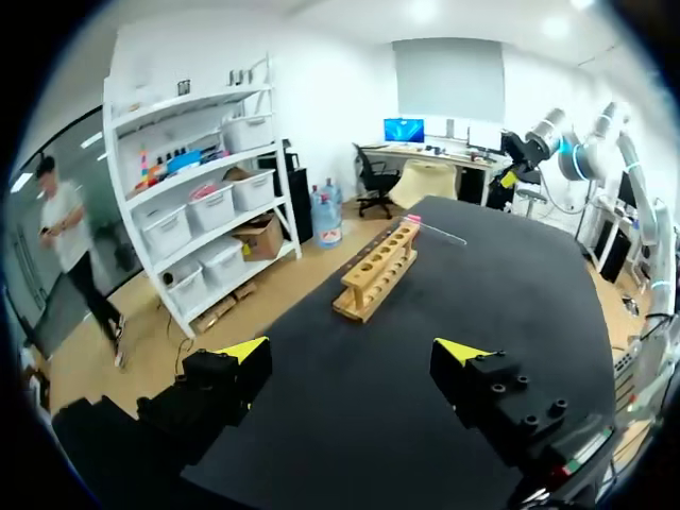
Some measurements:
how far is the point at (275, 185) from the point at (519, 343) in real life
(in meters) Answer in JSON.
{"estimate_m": 1.830}

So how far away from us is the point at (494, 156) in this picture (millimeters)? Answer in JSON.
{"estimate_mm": 2196}

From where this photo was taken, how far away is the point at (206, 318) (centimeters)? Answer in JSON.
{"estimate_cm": 132.8}

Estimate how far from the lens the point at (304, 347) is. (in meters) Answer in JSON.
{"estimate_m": 0.332}

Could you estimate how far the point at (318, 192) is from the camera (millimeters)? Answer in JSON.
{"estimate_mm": 2187}

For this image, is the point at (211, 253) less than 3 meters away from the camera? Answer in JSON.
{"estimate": true}

